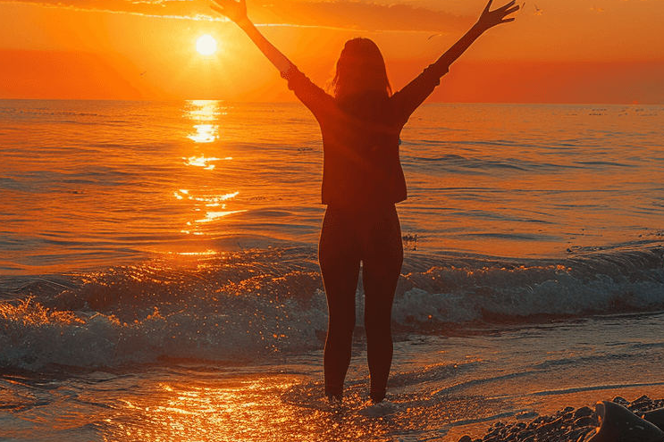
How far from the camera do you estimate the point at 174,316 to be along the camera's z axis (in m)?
9.30

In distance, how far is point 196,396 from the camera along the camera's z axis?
710 cm

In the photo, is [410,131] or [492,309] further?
[410,131]

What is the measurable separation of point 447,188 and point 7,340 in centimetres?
1653

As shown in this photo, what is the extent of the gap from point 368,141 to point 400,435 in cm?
225

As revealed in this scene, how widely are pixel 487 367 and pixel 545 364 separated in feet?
2.01

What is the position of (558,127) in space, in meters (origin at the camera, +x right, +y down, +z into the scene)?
(21.74, -9.00, 68.88)

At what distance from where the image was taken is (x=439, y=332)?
377 inches

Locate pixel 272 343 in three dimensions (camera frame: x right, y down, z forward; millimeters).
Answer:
(-720, 1483, 9141)

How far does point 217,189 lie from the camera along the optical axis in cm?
2279

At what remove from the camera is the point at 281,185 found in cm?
2456

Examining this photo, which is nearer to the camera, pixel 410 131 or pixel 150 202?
pixel 150 202

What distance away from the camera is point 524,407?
628 centimetres

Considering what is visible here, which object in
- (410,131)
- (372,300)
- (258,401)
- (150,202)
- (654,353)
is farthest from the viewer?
(410,131)

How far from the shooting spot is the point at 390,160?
521 cm

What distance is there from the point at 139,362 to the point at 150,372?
19.1 inches

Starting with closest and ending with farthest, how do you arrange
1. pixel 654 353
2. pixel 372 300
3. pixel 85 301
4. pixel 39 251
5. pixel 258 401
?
pixel 372 300 < pixel 258 401 < pixel 654 353 < pixel 85 301 < pixel 39 251

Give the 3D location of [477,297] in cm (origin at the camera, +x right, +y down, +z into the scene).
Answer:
(216, 112, 1082)

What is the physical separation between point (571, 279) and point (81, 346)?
23.6 feet

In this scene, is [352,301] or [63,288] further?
[63,288]

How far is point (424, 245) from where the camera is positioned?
45.5 ft

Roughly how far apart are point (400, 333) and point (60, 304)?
15.2ft

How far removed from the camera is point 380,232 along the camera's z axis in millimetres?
5315
